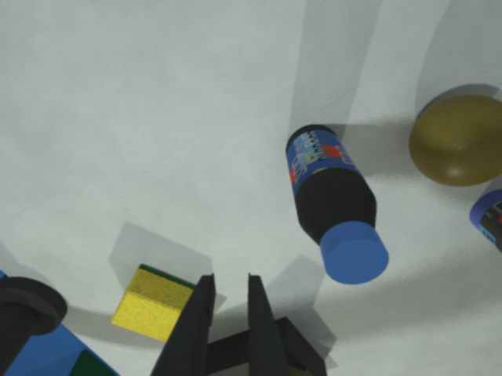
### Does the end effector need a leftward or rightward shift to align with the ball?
Right.

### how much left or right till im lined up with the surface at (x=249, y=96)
Right 0.2 inches.

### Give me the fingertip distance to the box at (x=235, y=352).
12.1 inches.

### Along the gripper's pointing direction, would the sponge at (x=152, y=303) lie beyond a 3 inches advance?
Yes.

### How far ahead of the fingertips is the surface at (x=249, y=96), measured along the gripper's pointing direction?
6.2 inches.

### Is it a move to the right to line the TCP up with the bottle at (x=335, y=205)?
Yes.

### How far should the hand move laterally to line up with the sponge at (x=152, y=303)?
Left 3.8 inches.

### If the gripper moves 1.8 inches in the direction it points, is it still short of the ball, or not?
Yes.

